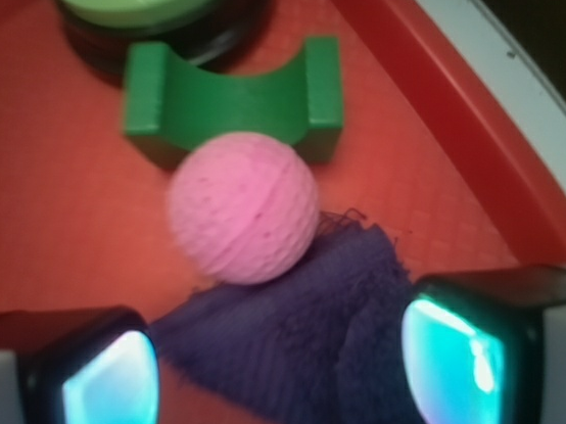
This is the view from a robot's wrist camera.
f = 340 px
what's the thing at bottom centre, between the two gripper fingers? a piece of dark cloth
Is it the case that the blue cloth @ 299,344 is closer to the camera than the spot at 290,27? Yes
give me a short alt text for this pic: A robot gripper's view of a few small objects and a piece of fabric on a red surface.
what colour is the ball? The ball is pink.
what is distance of the spot at 228,158 to the camera
I need it in cm. 8.5 centimetres
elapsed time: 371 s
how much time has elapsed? 371 s
Say how far the blue cloth @ 299,344 is from the green block @ 240,98. I need it in cm. 7.9 centimetres
What's the distance to the pink ball @ 242,207 from the camera position (cm)? 8.2 centimetres
